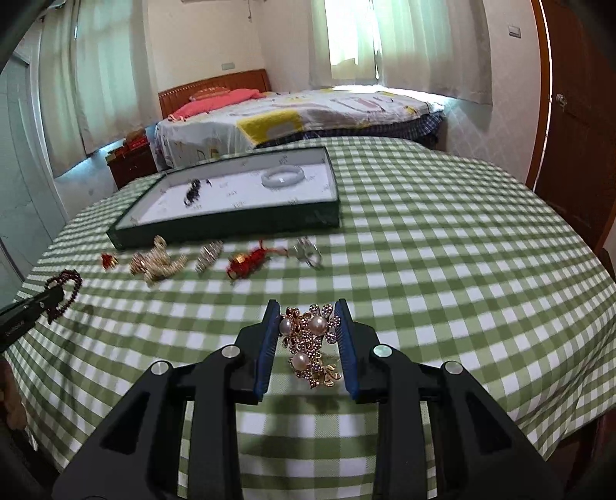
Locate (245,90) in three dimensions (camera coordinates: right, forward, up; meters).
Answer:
(-0.633, 1.993, 1.616)

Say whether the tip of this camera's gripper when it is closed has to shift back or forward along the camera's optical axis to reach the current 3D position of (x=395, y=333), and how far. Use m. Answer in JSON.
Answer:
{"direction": "forward", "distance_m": 0.024}

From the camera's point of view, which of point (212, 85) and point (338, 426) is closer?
point (338, 426)

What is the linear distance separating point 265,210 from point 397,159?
31.1cm

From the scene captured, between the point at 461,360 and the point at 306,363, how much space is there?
112mm

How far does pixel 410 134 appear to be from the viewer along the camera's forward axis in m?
1.15

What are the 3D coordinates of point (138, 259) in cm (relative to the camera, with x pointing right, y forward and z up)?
(-21.2, 24.3, -1.4)

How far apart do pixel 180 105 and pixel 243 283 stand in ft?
8.79

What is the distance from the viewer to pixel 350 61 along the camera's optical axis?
1461 millimetres

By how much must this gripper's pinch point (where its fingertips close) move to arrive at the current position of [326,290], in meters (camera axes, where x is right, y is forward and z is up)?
(0.014, 0.063, 0.002)

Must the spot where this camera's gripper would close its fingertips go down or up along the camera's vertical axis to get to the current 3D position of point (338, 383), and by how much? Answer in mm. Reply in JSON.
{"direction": "down", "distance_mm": 47}

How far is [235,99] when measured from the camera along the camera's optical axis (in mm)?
1880

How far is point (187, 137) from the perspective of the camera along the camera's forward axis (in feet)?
3.35

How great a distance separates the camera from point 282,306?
0.601 ft

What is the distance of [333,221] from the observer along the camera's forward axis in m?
0.25

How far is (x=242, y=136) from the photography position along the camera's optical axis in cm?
61.3

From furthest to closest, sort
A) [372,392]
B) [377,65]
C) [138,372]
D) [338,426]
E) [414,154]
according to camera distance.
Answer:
[377,65] > [414,154] > [138,372] > [338,426] > [372,392]

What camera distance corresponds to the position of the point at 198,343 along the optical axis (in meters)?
0.16

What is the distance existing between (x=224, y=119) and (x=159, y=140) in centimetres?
160.0

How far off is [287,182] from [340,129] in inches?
24.48

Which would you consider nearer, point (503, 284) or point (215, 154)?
point (503, 284)

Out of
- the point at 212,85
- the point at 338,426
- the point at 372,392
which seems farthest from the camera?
the point at 212,85

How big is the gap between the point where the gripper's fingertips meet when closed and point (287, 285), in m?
0.07

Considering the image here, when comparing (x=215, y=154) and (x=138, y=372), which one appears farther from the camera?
(x=215, y=154)

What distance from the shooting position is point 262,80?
2410 millimetres

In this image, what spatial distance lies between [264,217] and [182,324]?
0.446 feet

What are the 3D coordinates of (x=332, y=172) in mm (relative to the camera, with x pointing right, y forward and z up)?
(32, 298, 99)
